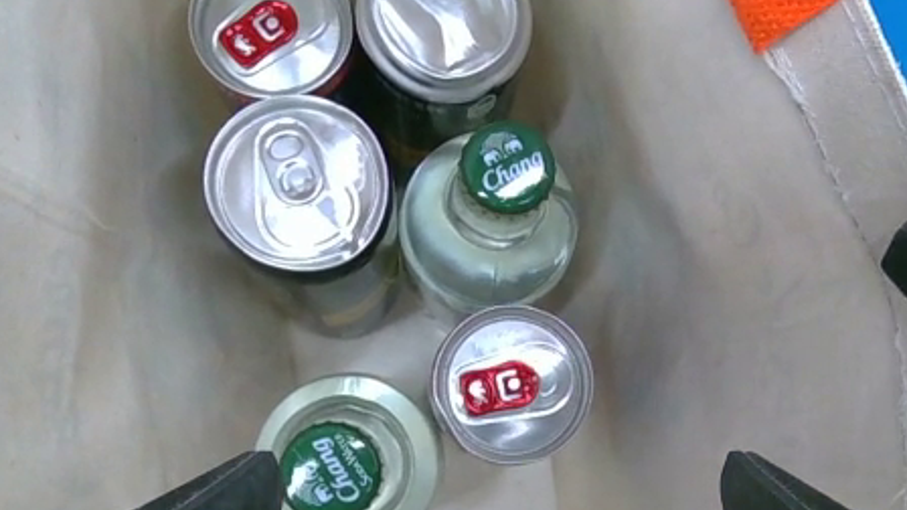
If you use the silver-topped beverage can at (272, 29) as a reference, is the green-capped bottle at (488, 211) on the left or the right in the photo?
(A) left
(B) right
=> (B)
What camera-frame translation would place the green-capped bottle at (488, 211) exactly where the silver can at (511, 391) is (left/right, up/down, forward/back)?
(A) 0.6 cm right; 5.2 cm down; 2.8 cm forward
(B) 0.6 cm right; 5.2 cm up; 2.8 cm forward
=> (A)
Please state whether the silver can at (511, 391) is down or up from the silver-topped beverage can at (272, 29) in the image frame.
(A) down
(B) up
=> (A)
